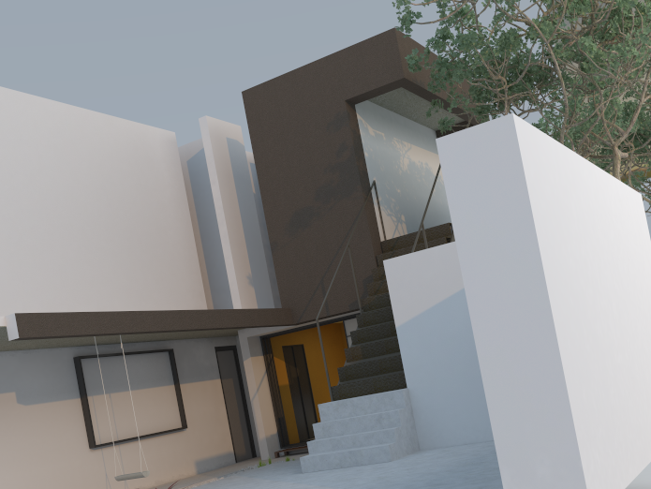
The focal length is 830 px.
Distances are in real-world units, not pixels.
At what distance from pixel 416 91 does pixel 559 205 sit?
25.2ft

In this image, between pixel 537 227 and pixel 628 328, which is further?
pixel 628 328

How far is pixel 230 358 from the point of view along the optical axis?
14526 mm

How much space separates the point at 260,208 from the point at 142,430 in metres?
5.73

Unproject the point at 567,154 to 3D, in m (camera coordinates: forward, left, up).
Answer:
(5.84, -1.68, 0.62)

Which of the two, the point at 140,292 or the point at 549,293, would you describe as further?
the point at 140,292

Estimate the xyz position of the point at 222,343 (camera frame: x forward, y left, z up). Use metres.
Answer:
(14.35, 1.79, -1.71)

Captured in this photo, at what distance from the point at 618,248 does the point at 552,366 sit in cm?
252

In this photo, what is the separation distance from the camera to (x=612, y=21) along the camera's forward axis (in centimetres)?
958

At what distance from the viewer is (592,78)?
33.3 feet

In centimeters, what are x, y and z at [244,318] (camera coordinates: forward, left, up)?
(1174, 116, -104)

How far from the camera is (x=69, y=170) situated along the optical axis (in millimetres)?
12399

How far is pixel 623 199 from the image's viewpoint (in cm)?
745

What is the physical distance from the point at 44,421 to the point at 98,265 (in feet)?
8.47

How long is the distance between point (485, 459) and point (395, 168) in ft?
23.2

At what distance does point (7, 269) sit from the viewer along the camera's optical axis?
432 inches

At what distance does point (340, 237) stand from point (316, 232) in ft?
1.42

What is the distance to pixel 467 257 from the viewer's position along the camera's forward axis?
491 cm

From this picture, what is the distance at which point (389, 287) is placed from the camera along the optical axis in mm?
9623

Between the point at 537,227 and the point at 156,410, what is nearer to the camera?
the point at 537,227

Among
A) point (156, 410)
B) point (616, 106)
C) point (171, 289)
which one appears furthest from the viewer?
point (171, 289)

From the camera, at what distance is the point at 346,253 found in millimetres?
12393

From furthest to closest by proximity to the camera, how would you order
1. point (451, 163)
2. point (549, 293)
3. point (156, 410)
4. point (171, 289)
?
1. point (171, 289)
2. point (156, 410)
3. point (451, 163)
4. point (549, 293)
